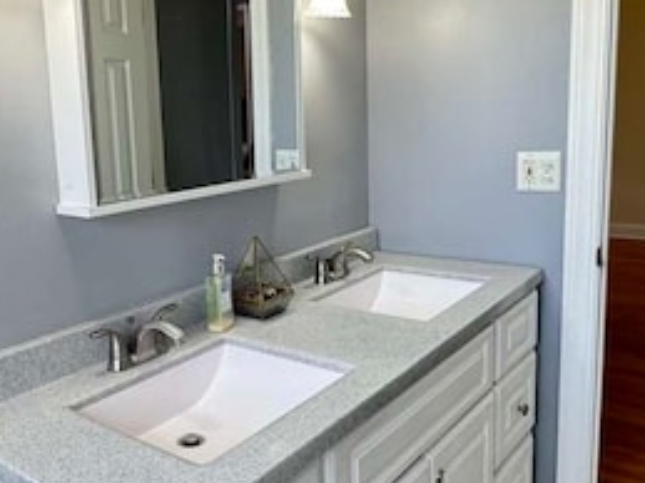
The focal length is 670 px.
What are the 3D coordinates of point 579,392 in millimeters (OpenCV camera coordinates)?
(704, 423, 2048)

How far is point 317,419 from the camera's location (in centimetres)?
110

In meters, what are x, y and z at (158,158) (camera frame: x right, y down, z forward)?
(-0.35, -0.18, 1.36)

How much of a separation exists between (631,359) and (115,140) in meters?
3.26

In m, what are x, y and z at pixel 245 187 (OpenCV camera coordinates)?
(-0.20, -0.13, 1.62)

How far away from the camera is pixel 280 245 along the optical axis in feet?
6.07

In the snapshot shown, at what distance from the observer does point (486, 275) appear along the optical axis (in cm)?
198

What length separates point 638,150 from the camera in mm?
6473

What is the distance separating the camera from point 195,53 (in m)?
1.46

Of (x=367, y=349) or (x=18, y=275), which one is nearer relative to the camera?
(x=18, y=275)

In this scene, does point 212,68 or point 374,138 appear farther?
point 374,138

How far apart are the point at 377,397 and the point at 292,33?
3.24 ft

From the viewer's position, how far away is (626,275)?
5354 mm

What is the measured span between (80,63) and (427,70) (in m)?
1.23

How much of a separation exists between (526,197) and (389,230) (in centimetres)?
44

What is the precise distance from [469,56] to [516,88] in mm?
168

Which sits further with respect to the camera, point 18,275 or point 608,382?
point 608,382

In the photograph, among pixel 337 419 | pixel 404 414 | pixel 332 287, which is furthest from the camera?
pixel 332 287

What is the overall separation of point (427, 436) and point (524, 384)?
0.65 metres

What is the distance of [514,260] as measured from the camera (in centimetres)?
208

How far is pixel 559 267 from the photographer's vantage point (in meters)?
2.01

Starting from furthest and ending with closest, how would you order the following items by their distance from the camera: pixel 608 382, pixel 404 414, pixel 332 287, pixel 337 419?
1. pixel 608 382
2. pixel 332 287
3. pixel 404 414
4. pixel 337 419

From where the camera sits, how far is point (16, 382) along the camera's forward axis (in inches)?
45.5
